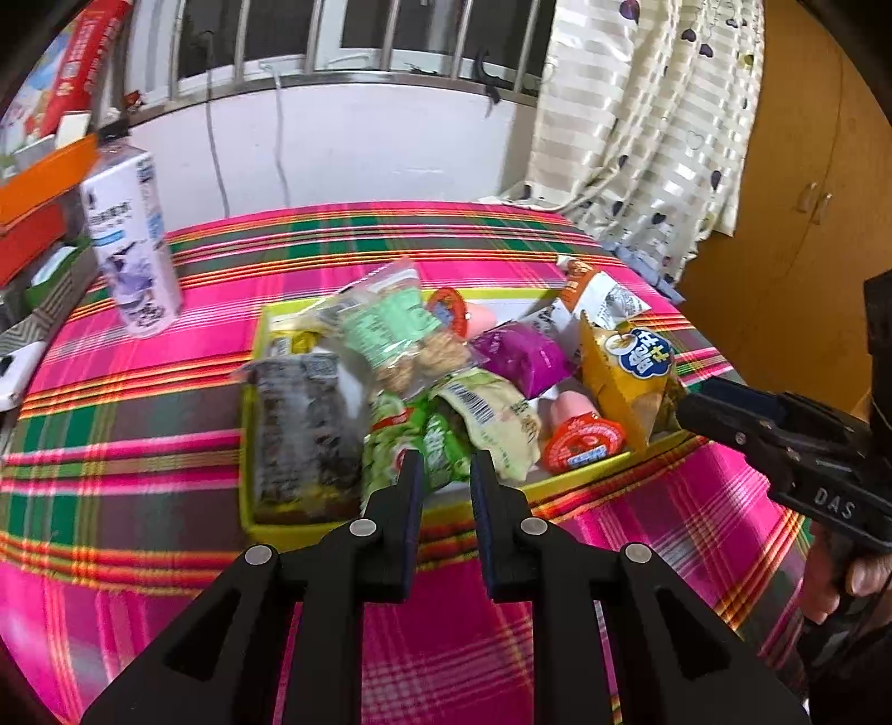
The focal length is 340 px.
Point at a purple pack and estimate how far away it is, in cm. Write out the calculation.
Pixel: (528, 358)
Edge pixels: (487, 332), (558, 382)
Span in the image = sqrt((558 - 487)^2 + (382 - 332)^2) = 87 px
Actual span: about 5.4 cm
Depth = focal length * actual span / span in the image = 340 * 5.4 / 87 = 21.1 cm
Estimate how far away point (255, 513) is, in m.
0.118
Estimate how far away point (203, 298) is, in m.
0.258
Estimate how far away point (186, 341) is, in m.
0.216
